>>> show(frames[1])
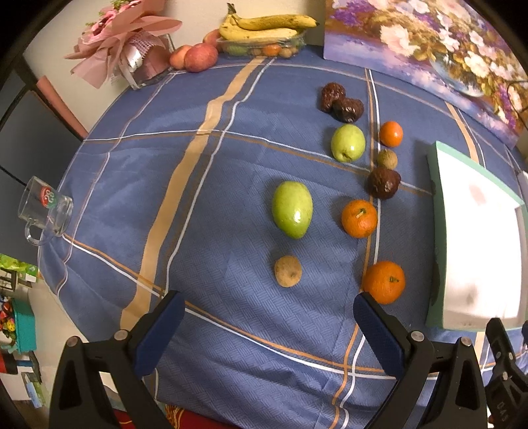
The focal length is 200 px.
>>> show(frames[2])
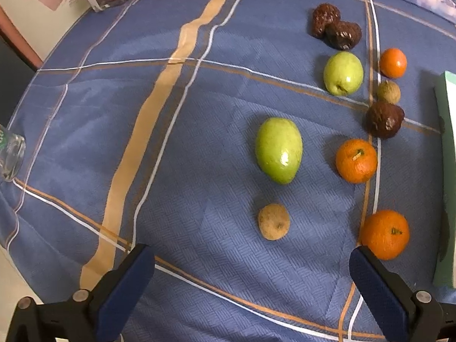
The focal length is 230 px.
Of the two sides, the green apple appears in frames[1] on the right.
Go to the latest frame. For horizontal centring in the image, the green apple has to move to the left.
